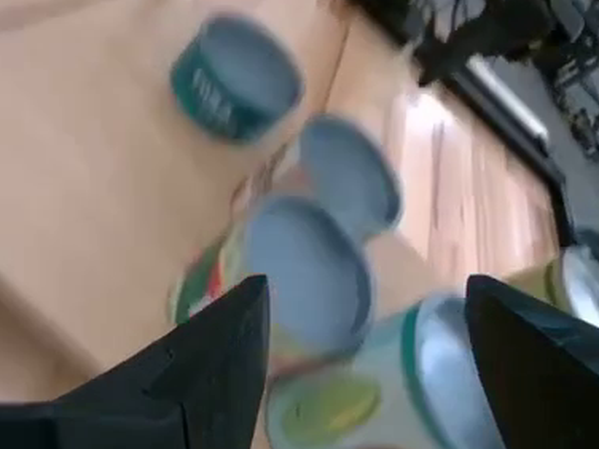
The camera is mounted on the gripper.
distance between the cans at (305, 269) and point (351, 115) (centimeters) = 31
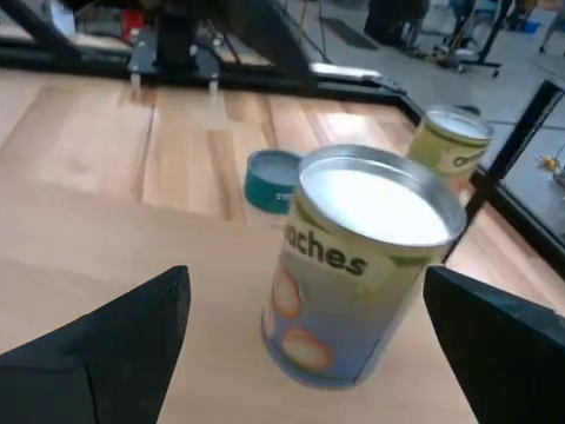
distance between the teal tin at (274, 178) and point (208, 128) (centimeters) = 15
